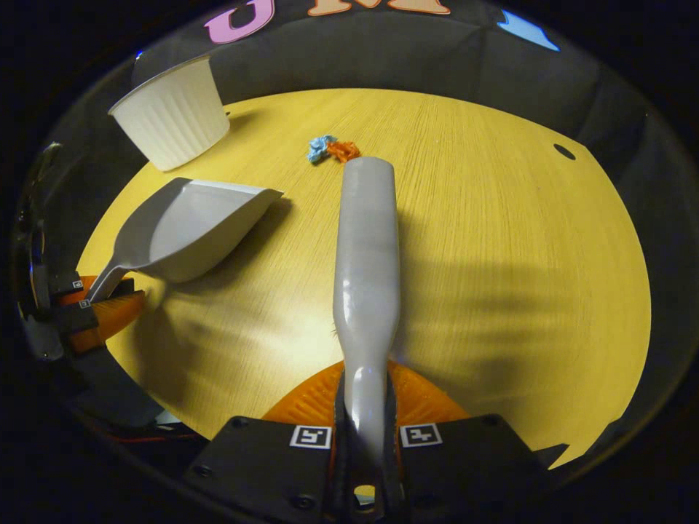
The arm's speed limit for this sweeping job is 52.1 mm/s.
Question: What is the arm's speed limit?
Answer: The arm's speed limit is 52.1 mm/s.

Question: Distance from the spot at (366, 255) to the spot at pixel (380, 414)? (Unit: mm) Tell me briefly.
Answer: ~80 millimeters

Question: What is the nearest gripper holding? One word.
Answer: Brush

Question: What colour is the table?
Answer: Yellowish wood

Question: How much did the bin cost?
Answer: I can't tell the bin's price from the photo.

